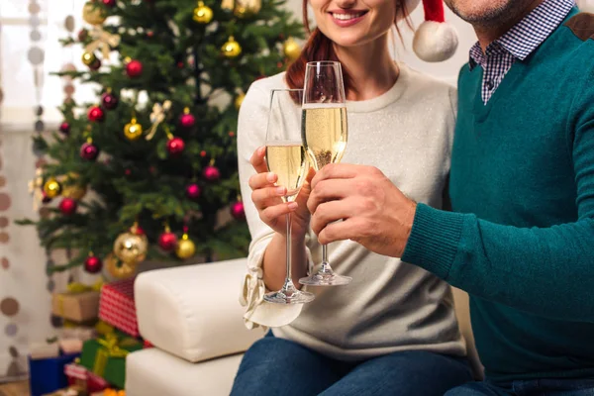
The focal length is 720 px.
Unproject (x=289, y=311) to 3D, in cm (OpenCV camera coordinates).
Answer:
(-1, 22, 138)

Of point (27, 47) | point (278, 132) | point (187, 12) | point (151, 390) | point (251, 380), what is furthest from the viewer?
point (27, 47)

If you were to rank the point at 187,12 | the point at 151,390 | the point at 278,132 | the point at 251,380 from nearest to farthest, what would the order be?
the point at 278,132 < the point at 251,380 < the point at 151,390 < the point at 187,12

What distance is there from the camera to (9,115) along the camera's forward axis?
3.29 metres

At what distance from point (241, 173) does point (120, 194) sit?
5.23 feet

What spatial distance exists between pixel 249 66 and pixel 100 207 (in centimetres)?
86

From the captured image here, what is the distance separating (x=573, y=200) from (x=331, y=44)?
0.67 m

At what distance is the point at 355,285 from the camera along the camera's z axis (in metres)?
1.46

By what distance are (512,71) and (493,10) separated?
4.2 inches

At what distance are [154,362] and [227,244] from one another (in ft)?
3.15

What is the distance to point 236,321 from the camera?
190 cm

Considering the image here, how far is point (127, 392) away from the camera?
204 cm

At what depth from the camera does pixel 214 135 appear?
9.39 ft

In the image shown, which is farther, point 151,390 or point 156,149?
point 156,149

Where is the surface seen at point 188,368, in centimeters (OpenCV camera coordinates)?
(-28, 44, 184)

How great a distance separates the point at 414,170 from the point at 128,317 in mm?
1583

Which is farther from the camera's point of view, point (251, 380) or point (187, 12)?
point (187, 12)

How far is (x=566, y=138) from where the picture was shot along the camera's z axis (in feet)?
3.56

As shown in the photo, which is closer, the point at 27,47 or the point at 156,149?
the point at 156,149

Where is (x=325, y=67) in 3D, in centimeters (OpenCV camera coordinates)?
(4, -19, 103)

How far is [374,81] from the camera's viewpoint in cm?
155

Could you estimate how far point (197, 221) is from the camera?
2.99m

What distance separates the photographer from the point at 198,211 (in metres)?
2.89
